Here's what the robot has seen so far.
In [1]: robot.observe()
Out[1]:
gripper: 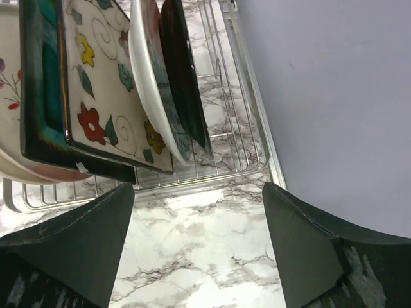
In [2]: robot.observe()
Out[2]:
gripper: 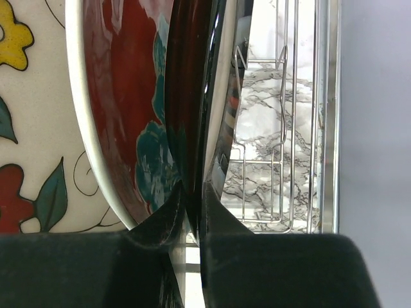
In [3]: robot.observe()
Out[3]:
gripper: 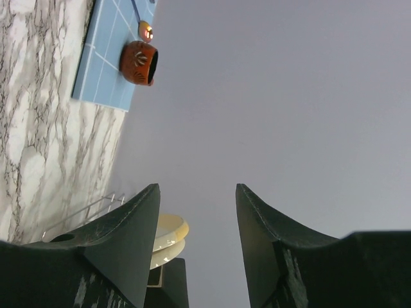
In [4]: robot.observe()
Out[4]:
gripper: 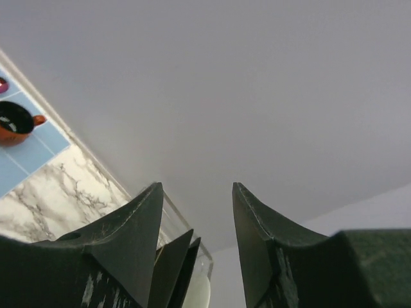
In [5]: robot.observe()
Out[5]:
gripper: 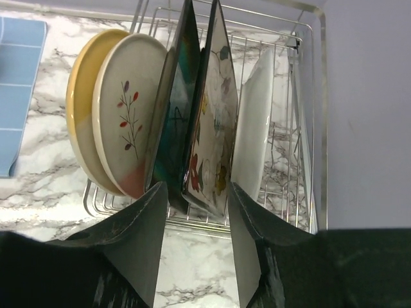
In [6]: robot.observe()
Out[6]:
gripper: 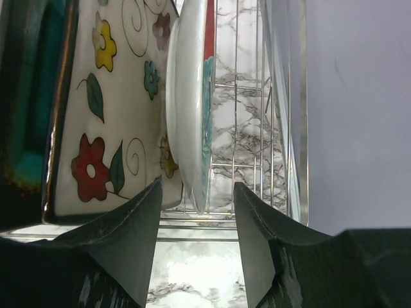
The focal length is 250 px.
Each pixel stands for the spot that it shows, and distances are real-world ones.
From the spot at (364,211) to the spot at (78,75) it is 12.0 inches.
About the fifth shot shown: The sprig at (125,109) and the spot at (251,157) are 5.9 inches apart.
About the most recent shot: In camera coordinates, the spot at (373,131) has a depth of 10.3 inches.
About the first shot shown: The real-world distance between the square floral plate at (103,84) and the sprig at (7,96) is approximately 3.5 inches.
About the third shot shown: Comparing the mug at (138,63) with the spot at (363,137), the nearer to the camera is the mug at (138,63).
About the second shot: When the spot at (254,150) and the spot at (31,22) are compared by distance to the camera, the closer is the spot at (31,22).
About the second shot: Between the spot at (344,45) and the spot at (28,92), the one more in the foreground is the spot at (28,92).
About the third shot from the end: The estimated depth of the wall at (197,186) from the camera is 27.1 inches.
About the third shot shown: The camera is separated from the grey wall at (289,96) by 26.9 inches.
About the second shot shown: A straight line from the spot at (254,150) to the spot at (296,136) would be 2.0 inches long.
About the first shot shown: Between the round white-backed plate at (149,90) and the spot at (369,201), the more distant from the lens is the spot at (369,201).
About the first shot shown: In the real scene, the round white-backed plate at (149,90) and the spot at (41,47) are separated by 3.4 inches, point to point.
